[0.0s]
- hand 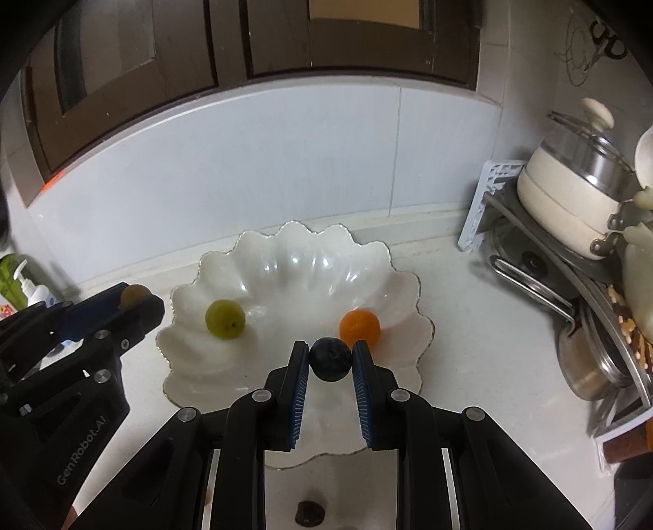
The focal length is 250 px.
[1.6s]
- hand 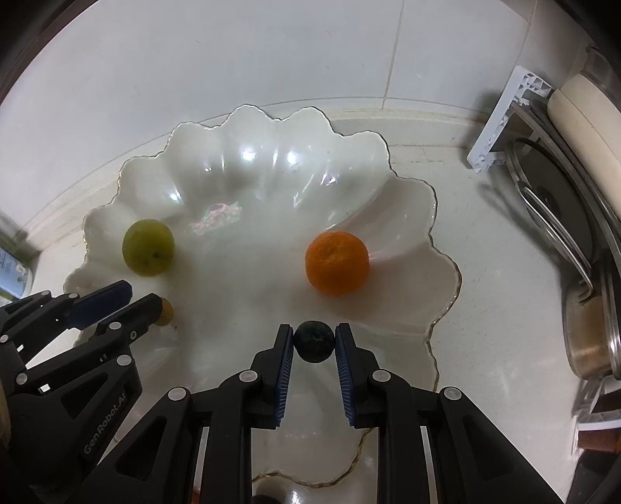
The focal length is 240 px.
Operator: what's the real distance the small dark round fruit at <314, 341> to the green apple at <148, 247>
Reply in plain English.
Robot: About 142 millimeters, straight-line.
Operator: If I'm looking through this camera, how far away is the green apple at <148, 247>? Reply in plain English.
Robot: Looks like 152 millimeters.
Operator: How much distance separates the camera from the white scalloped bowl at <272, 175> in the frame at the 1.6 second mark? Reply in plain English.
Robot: That's 207 millimeters.
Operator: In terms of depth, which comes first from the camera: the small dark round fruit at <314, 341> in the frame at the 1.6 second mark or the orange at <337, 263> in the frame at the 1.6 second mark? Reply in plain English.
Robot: Going with the small dark round fruit.
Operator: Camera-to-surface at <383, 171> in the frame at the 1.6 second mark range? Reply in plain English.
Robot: Estimated at 164 millimeters.
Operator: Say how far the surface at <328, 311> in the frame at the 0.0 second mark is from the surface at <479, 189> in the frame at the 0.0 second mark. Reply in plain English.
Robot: About 265 millimeters.
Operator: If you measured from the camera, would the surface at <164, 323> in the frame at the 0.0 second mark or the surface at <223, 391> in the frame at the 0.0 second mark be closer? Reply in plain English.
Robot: Should be the surface at <223, 391> in the frame at the 0.0 second mark.
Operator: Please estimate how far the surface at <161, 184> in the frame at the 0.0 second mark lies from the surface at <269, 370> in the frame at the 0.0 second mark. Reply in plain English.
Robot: roughly 261 millimeters
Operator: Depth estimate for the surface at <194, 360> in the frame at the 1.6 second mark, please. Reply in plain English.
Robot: It's about 155 millimeters away.
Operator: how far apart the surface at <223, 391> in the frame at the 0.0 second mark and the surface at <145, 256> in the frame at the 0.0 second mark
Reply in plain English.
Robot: Roughly 242 millimeters.
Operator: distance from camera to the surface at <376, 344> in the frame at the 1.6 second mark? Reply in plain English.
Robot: 143 millimeters.
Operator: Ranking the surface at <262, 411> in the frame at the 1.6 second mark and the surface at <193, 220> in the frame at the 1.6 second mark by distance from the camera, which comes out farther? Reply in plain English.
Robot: I think the surface at <193, 220> in the frame at the 1.6 second mark.
